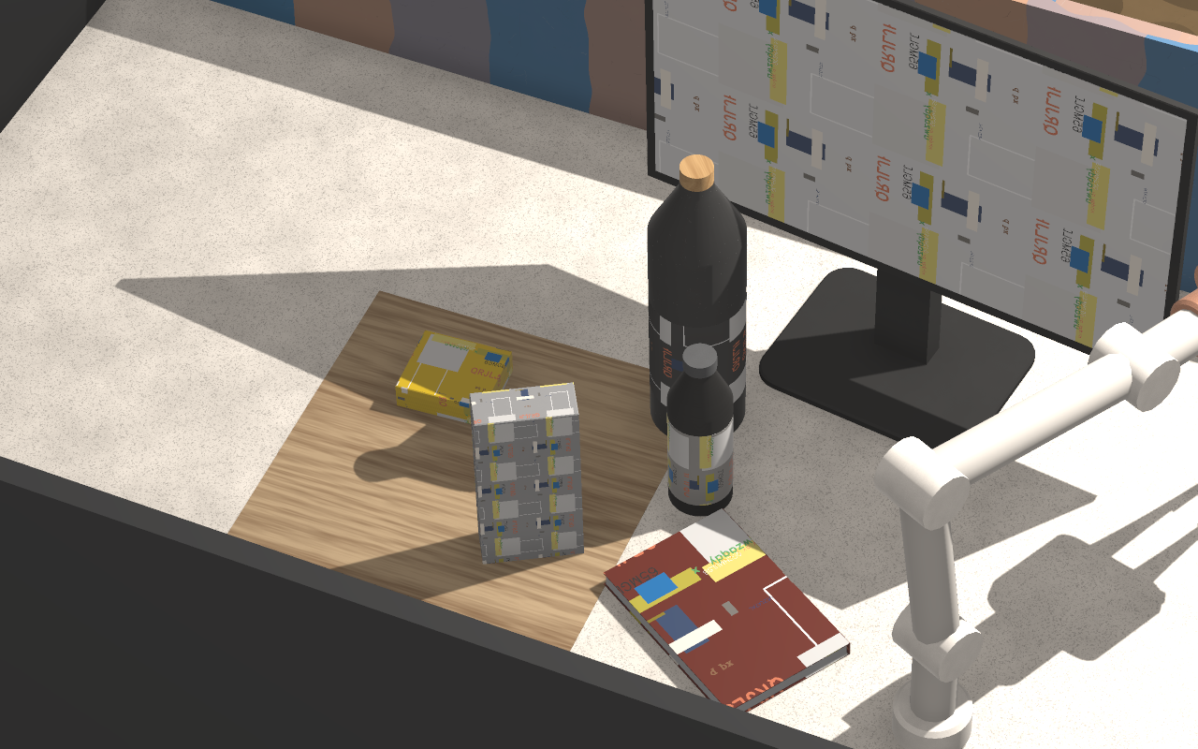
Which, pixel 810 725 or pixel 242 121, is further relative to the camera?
pixel 242 121

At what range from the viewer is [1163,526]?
3562mm

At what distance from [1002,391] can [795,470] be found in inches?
8.32

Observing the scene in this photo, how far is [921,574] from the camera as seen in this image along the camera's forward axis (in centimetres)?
321.7

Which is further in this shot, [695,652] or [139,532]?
[695,652]

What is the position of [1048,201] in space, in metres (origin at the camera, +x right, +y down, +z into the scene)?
(0.388, -0.149, 3.438)

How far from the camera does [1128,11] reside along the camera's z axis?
5307mm

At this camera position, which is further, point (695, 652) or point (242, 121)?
point (242, 121)

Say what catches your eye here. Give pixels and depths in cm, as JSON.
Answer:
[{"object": "monitor", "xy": [925, 193], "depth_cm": 351.6}, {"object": "book", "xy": [726, 613], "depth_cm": 348.3}]

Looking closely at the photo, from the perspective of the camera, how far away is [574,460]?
3461 millimetres

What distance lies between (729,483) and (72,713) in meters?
0.771

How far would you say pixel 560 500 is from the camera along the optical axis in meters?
3.497

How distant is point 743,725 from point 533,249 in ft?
3.946

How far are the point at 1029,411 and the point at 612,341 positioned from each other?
631 millimetres

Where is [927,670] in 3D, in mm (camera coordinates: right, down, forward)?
(274, 247, 3326)

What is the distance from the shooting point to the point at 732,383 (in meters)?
3.598

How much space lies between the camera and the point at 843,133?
11.556 feet

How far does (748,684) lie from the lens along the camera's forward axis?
3429 mm
